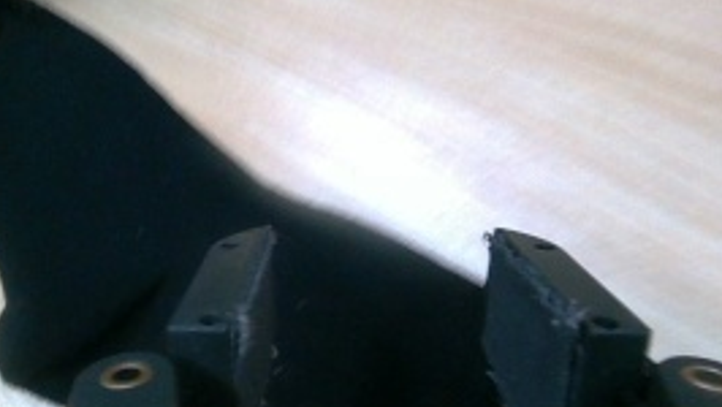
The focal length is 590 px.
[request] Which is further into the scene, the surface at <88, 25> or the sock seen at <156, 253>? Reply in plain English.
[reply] That would be the surface at <88, 25>.
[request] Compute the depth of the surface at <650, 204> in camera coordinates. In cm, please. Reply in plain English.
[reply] Maybe 16.5 cm.
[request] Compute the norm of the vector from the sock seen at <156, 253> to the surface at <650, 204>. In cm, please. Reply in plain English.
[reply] It's about 13.9 cm.
